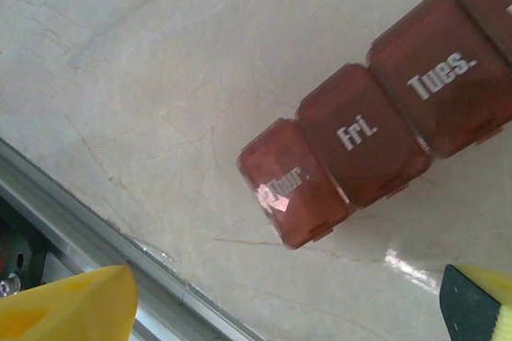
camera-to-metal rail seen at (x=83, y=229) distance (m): 0.211
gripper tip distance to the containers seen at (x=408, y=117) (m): 0.056
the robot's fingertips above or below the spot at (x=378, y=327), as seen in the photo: above
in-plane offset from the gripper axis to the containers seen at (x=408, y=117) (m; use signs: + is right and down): 0.034, -0.034
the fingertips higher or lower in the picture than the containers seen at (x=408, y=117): lower
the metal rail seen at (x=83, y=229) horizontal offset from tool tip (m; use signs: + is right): -0.118
